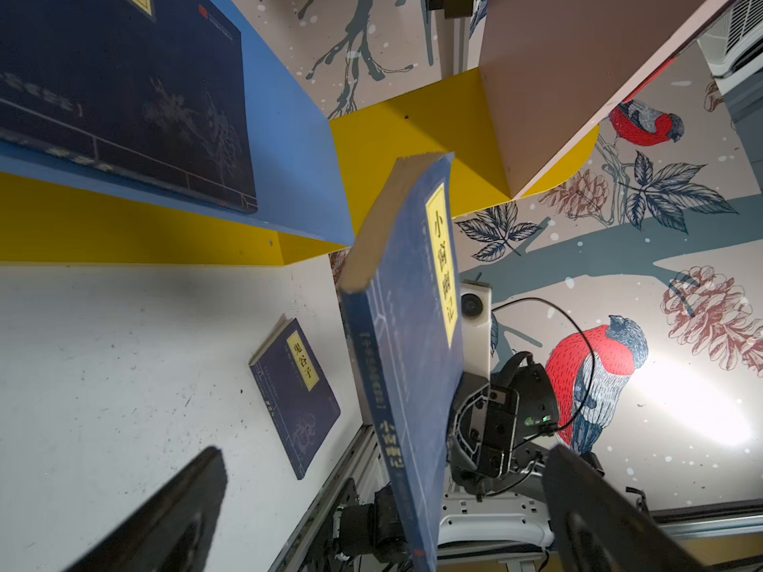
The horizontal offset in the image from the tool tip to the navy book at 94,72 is 0.120 m to the left.
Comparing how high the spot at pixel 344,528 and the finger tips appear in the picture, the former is lower.
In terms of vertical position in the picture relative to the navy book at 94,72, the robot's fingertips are further down.
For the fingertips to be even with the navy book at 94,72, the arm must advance 0.101 m.
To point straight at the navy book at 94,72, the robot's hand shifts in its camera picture up.
